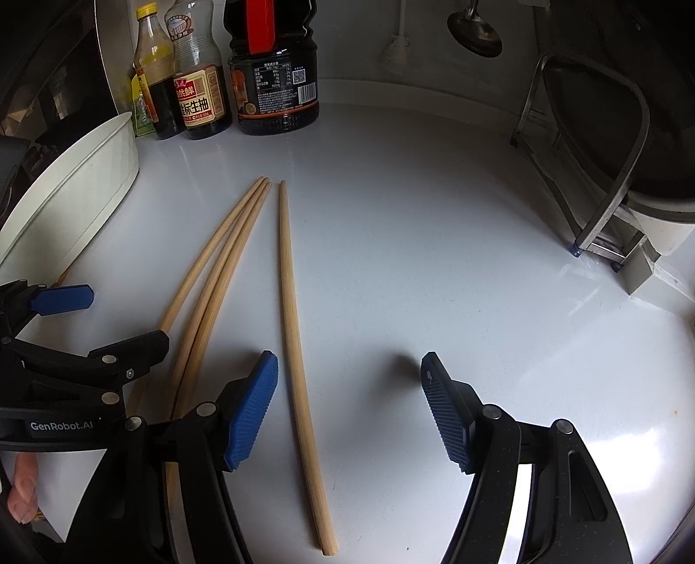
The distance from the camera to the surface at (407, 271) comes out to 15.4 cm.
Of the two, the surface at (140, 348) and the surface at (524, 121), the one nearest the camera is the surface at (140, 348).
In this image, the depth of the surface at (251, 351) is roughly 12.6 cm.
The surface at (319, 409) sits 11.3 cm from the camera.
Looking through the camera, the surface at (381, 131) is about 25.8 cm away.
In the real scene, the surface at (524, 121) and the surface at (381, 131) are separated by 20.4 cm, point to point.
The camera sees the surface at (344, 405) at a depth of 11.4 cm.
